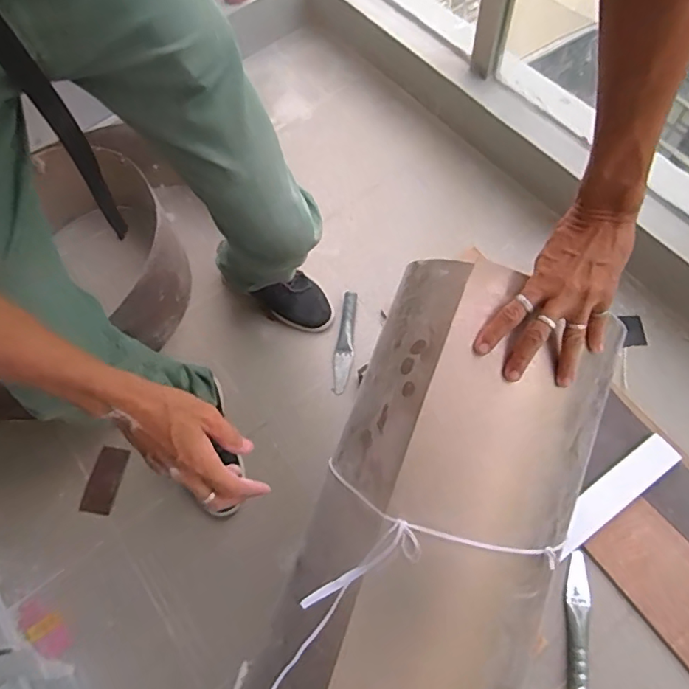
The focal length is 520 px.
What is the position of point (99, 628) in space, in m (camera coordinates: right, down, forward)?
(-0.391, 0.453, 0.833)

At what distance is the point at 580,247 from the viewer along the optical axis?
1.530 ft

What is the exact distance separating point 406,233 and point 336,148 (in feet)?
0.983

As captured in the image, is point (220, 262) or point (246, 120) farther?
point (220, 262)

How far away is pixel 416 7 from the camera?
1242 mm

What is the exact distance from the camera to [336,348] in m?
1.011

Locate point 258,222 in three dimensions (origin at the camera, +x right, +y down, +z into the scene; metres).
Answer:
(-0.098, -0.139, 0.596)

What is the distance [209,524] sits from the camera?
0.900 meters

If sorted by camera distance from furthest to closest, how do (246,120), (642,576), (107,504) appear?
(107,504)
(642,576)
(246,120)

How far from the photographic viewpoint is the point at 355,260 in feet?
3.664

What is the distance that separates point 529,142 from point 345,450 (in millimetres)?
829

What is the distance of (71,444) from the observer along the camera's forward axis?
3.171 feet

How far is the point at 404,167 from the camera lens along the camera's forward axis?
1.230 metres

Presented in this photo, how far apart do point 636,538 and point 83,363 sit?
859 millimetres

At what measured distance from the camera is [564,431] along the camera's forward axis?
20.62 inches

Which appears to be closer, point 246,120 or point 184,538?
point 246,120

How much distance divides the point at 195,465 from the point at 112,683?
0.577 meters

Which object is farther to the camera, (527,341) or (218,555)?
(218,555)

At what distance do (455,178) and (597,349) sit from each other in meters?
0.766

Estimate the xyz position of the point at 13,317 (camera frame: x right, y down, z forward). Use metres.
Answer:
(-0.247, -0.020, 0.389)

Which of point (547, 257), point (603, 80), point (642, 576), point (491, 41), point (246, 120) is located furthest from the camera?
point (491, 41)

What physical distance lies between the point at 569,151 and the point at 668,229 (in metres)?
0.246

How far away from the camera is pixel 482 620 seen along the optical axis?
1.717 ft
